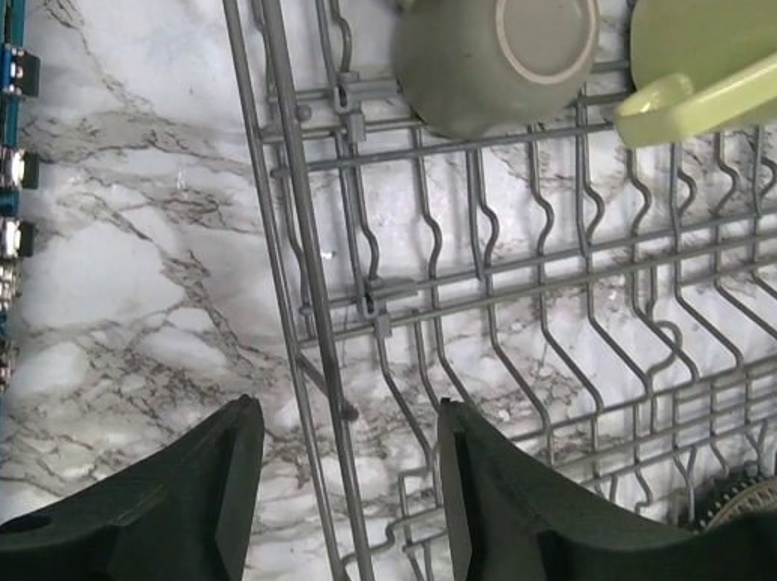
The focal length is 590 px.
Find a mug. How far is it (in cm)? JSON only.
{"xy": [496, 48], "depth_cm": 19.1}
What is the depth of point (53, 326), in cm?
22.5
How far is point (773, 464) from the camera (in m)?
0.39
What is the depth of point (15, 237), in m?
0.20
